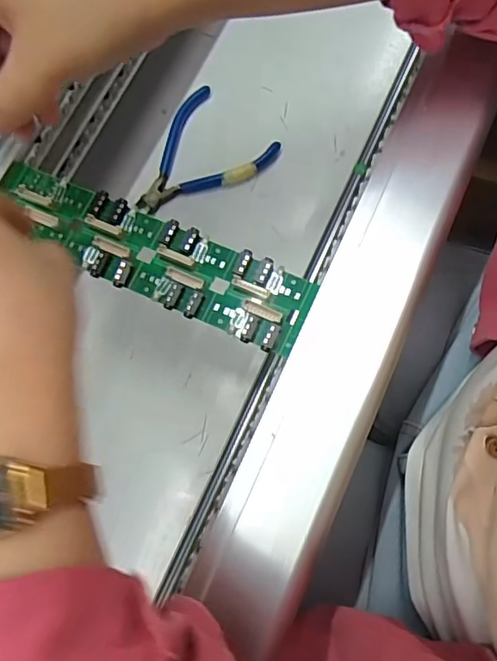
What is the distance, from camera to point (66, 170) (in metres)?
0.352

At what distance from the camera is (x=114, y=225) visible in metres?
0.297

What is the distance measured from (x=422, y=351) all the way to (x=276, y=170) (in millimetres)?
181

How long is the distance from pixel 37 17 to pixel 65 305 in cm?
11.5

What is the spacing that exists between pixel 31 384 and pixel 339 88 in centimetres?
36.6

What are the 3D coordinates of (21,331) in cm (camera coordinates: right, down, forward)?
(-6.6, 0.0, 16.7)

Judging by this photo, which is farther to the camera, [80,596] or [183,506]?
[183,506]

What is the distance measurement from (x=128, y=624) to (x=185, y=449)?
0.705ft

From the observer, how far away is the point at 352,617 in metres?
0.321

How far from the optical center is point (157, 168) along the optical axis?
422 mm

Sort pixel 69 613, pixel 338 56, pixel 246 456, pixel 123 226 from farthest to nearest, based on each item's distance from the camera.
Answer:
pixel 338 56, pixel 123 226, pixel 246 456, pixel 69 613

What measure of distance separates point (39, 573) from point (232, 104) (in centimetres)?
38.3

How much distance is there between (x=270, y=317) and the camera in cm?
27.6

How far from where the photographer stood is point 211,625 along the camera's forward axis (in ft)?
0.626

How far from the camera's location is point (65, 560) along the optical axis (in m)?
0.152

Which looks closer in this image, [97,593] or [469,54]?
[97,593]

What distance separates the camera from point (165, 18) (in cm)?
22.7

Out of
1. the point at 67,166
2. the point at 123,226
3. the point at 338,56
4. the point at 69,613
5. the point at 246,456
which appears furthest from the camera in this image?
the point at 338,56

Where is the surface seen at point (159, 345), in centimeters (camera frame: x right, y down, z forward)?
(-6.1, 1.0, 38.6)

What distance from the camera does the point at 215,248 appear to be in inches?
11.44

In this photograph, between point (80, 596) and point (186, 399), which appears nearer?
point (80, 596)

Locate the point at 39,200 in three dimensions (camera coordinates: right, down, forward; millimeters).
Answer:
(-113, -71, 306)

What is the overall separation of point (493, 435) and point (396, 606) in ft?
0.515
